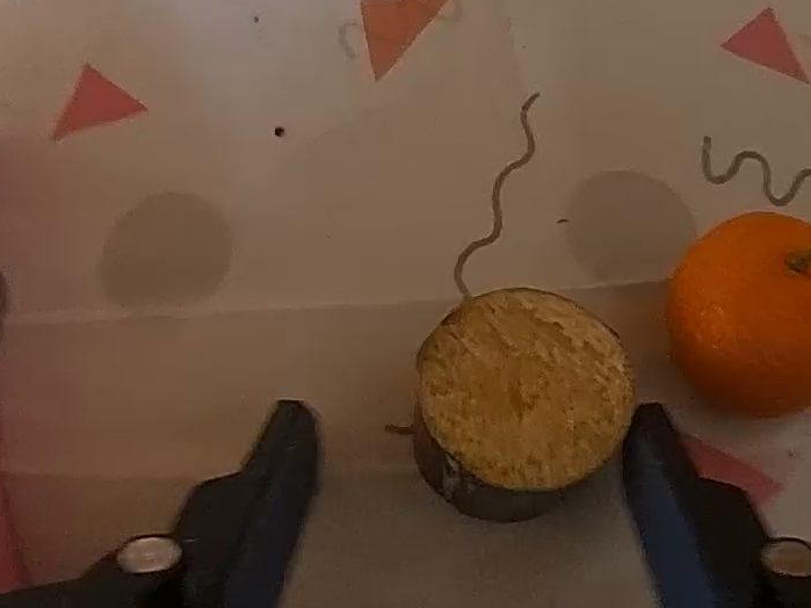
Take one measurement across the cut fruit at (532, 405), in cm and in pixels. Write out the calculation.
Actual size ≈ 3.5 cm
Edges: (415, 397), (632, 413)
Apparent size = √((632 - 415)² + (413 - 397)²) = 218 px
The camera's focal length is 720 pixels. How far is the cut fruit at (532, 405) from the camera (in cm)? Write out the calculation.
Distance from the camera = focal length · actual size / apparent size = 720 · 3.5 / 218 = 11.6 cm
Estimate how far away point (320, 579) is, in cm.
11.5
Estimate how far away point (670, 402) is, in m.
0.14
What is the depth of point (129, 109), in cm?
16.6
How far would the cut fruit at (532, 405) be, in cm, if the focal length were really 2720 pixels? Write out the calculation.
Distance from the camera = focal length · actual size / apparent size = 2720 · 3.5 / 218 = 43.7 cm
